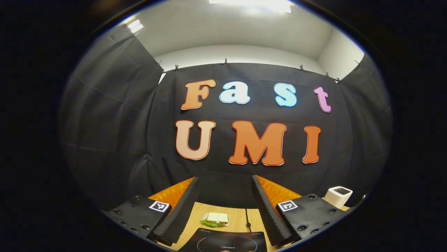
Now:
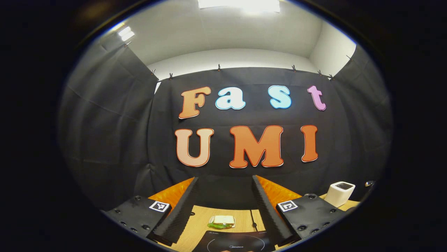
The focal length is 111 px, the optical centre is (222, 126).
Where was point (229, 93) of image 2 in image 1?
[234, 87]
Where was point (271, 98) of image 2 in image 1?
[277, 96]
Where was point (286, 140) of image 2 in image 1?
[289, 139]
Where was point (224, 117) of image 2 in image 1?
[227, 111]
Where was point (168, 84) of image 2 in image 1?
[173, 75]
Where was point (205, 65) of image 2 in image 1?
[212, 59]
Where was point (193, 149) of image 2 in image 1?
[193, 141]
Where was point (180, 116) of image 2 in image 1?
[182, 107]
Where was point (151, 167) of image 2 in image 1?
[148, 158]
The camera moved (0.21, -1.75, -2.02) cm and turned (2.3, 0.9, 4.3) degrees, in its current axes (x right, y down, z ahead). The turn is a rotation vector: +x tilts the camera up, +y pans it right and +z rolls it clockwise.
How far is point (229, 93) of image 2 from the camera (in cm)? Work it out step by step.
In image 1: (234, 87)
Lens distortion: too large to triangulate
Depth ~ 82.4 cm
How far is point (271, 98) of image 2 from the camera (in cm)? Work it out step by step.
In image 1: (277, 96)
Lens distortion: too large to triangulate
Depth ~ 73.9 cm
